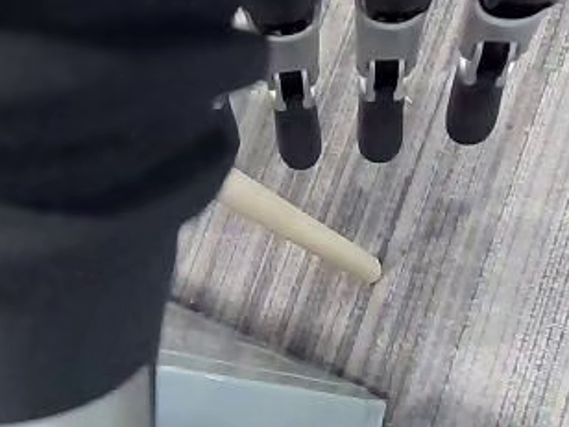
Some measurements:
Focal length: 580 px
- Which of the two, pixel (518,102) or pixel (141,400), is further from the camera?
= pixel (518,102)
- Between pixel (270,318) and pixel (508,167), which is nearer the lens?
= pixel (508,167)
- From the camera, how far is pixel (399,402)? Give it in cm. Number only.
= 48.4
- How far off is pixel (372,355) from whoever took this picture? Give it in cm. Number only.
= 51.3
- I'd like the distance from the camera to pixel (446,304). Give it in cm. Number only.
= 49.1
